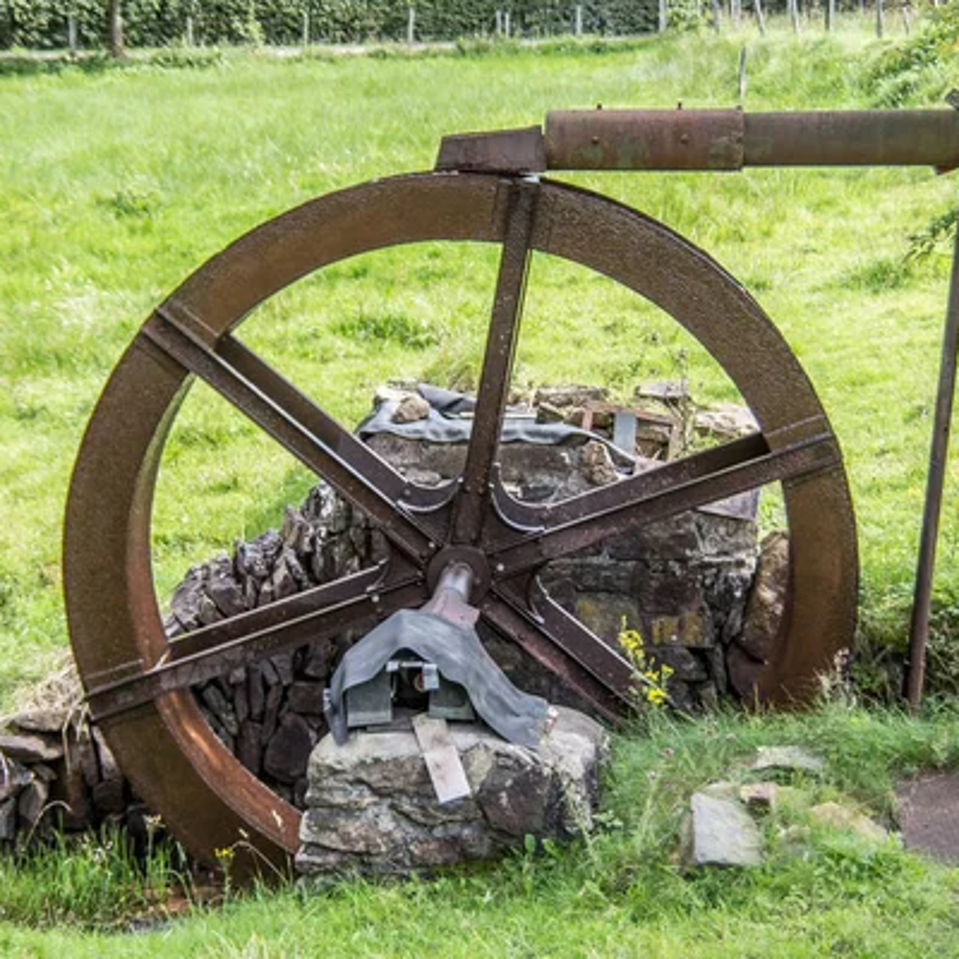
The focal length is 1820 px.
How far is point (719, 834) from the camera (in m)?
4.797
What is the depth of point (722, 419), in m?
9.117
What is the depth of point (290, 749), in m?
7.375
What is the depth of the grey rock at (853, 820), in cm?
493.4
